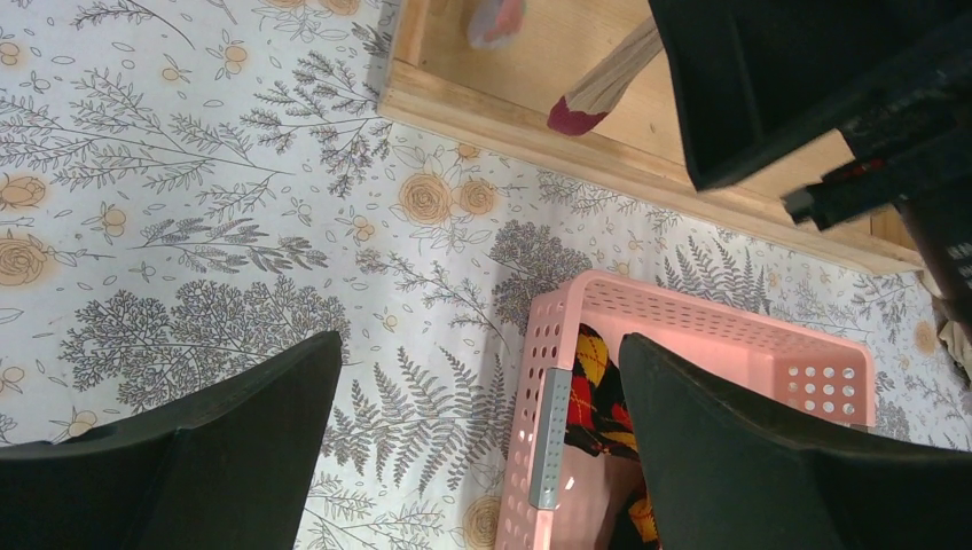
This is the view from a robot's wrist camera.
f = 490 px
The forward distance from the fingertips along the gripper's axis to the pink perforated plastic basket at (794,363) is 15.0 centimetres.
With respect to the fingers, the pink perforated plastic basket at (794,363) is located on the right.
